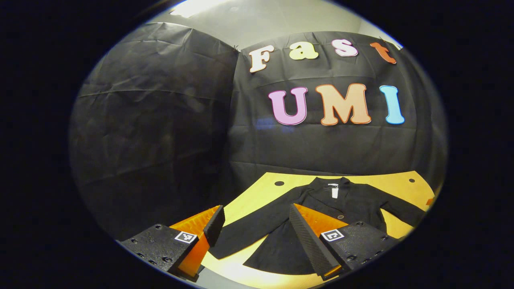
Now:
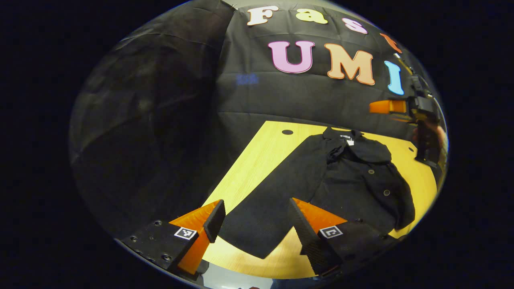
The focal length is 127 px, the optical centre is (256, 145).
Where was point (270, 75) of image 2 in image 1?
[272, 128]
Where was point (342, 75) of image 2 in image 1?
[335, 120]
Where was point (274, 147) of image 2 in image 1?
[262, 195]
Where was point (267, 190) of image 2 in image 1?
[240, 228]
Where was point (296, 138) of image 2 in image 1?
[284, 188]
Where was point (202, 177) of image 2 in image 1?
hidden
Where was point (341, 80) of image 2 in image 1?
[335, 126]
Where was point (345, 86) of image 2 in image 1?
[340, 130]
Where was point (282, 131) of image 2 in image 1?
[275, 183]
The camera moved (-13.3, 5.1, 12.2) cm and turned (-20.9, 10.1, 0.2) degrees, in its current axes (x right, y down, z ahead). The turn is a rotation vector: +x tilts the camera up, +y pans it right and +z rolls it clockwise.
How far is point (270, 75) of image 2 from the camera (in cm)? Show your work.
Match in image 1: (272, 128)
Lens distortion: too large to triangulate
Depth ≈ 71.2 cm
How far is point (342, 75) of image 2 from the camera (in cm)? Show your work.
Match in image 1: (335, 120)
Lens distortion: too large to triangulate
Depth ≈ 52.9 cm
